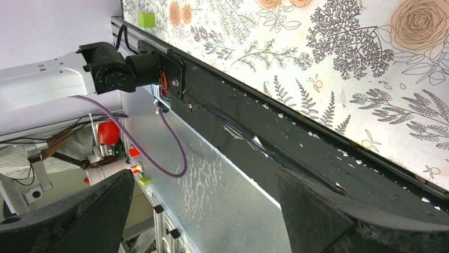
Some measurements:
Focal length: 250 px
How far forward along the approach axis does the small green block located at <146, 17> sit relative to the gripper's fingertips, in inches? Approximately 16.7 inches.
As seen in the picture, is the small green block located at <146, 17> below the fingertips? No.
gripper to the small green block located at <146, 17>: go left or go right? Going by the photo, left.
